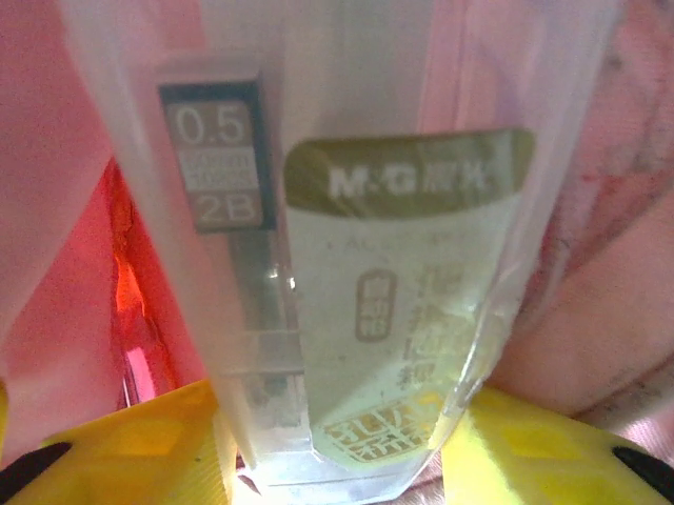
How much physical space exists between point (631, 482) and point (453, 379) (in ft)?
0.088

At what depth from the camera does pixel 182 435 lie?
0.067 meters

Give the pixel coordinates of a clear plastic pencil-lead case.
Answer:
(358, 263)

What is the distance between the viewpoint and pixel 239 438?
8.2 centimetres

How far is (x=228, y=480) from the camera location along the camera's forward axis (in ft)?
0.260

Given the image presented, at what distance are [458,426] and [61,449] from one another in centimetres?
6.6

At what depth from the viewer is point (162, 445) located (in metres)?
0.065

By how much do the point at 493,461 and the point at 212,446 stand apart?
45 millimetres

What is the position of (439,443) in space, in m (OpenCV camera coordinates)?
(0.021, 0.039, 0.083)

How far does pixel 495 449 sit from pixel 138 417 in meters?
0.060

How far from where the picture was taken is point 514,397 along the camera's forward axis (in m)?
0.081

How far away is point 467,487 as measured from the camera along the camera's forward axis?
7.1 centimetres

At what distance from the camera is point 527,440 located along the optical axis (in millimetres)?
68

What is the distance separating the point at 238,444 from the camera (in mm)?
84

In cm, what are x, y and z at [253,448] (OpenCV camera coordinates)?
(-1.7, 4.0, 8.3)
